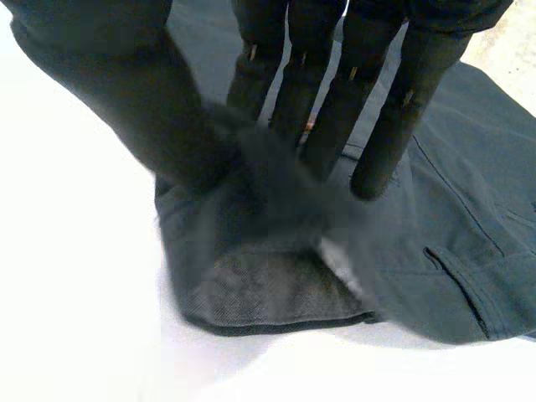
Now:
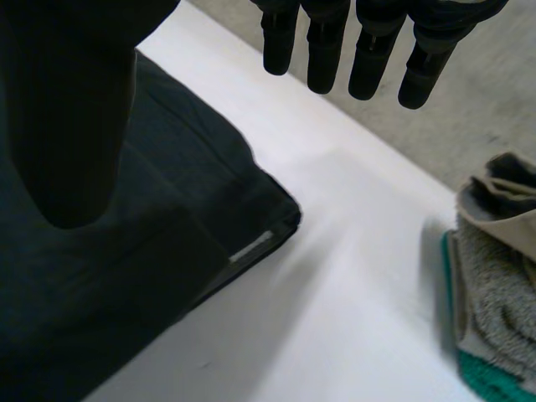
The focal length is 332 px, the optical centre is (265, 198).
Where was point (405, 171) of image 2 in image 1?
out of view
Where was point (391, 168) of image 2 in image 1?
out of view
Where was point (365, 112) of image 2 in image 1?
out of view
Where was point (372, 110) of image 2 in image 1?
out of view
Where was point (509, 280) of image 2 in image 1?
out of view
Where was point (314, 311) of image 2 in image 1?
out of view
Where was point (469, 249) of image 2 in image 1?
out of view
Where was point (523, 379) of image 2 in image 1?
out of view
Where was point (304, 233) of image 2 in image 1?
out of view
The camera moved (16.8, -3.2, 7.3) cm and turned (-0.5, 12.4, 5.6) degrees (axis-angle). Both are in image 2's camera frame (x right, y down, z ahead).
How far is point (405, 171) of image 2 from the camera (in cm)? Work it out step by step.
In image 1: out of view, so can't triangulate
Depth: about 54.7 cm
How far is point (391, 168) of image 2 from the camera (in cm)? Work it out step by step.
In image 1: out of view, so can't triangulate
Depth: about 52.2 cm
